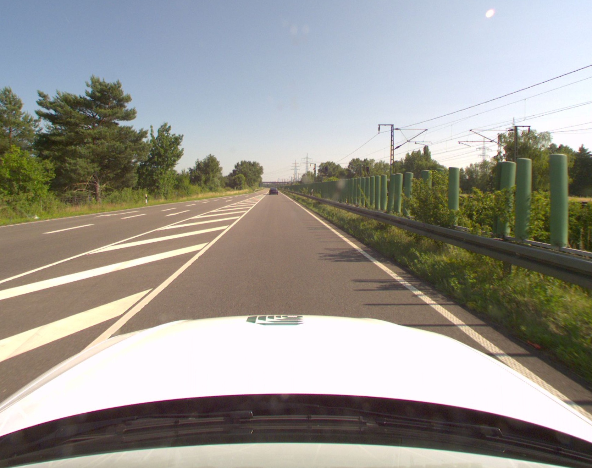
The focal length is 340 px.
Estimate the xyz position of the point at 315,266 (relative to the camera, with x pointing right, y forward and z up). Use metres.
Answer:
(0.35, 6.82, -0.59)

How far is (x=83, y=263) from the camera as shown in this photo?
697 centimetres

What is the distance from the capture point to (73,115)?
25491 mm

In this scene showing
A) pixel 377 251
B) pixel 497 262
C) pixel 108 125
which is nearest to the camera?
pixel 497 262

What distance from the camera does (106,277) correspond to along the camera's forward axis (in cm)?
581

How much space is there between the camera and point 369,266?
6.84 meters

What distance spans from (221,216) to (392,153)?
81.5ft

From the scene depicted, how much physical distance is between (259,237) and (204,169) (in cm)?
5529

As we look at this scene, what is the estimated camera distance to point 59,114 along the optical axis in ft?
88.0

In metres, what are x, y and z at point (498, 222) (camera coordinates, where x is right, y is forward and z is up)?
(3.29, 5.92, 0.22)

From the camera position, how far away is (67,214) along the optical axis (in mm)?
19996

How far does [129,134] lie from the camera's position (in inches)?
1133

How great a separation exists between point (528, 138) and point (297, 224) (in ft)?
243

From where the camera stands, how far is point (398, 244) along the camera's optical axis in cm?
838

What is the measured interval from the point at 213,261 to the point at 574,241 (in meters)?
7.04

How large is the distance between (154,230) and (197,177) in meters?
53.2

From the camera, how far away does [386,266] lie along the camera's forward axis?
677 centimetres

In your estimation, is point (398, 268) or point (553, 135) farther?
point (553, 135)

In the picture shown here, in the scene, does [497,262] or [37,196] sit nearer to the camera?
[497,262]

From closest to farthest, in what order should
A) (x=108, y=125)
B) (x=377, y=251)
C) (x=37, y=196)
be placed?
(x=377, y=251), (x=37, y=196), (x=108, y=125)

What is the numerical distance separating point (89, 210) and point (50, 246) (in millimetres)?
18488

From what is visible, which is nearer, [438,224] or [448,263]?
[448,263]

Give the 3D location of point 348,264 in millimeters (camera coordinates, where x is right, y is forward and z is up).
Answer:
(1024, 7061, -555)
